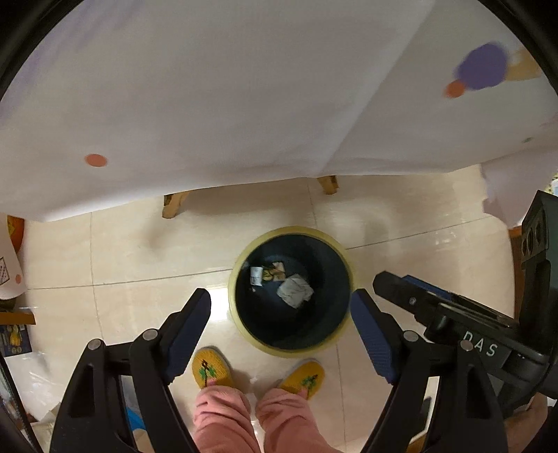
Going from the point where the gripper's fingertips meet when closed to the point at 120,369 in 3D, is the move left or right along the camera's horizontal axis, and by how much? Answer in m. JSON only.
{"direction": "left", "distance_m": 0.059}

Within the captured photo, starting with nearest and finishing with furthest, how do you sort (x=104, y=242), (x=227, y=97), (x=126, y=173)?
(x=227, y=97) < (x=126, y=173) < (x=104, y=242)

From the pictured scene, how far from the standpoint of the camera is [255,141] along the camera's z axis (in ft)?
0.355

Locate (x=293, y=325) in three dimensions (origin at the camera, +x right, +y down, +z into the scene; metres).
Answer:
(0.036, 0.215, 0.485)

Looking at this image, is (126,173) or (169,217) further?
(169,217)

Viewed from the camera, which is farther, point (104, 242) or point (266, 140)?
point (104, 242)

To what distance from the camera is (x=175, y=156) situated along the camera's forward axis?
107mm

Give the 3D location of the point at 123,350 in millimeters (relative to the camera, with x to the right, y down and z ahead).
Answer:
(-60, 44, 58)

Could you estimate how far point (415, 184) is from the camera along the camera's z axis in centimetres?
72.0

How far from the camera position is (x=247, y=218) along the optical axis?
2.016ft

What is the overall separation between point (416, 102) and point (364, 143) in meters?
0.048

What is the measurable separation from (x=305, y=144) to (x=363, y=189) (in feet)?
2.083

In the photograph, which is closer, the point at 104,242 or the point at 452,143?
the point at 452,143

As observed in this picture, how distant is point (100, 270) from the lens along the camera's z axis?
52.4 centimetres

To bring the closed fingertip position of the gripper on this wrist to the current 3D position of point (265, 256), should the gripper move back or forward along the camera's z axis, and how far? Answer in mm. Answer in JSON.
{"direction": "forward", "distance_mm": 411}

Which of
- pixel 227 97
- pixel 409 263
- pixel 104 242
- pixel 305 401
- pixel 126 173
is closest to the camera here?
pixel 227 97

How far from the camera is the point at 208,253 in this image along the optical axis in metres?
0.584

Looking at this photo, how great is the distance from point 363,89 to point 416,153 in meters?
0.095

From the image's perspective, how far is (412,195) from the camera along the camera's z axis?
0.708 m

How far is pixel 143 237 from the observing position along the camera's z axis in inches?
22.20

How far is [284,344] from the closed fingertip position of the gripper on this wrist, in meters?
0.282

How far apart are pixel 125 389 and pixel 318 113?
2.897 feet

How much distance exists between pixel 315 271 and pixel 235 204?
29.6 cm

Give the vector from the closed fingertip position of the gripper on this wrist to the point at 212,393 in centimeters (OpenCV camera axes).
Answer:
(-15.5, 33.8, 26.0)

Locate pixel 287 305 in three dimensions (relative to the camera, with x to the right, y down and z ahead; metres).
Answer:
(0.023, 0.182, 0.541)

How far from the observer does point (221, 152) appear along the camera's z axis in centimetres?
11.4

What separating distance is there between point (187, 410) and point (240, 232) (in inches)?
24.59
